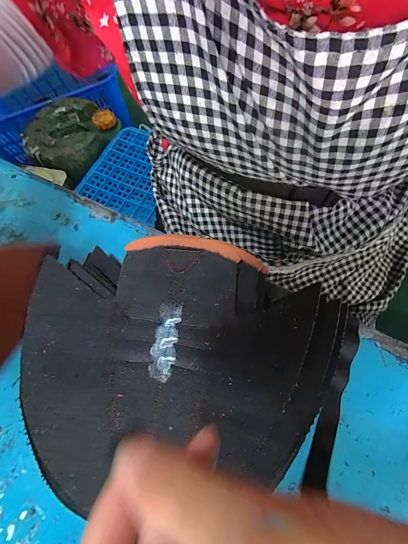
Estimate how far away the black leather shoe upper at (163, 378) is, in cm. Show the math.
Opposite edges: (21, 364), (336, 364)
Actual size ≈ 21.5 cm
Size in pixels = 336 - 21 = 315 px
Focal length ≈ 260 px
Depth = focal length * actual size / size in pixels = 260 * 21.5 / 315 = 17.7 cm
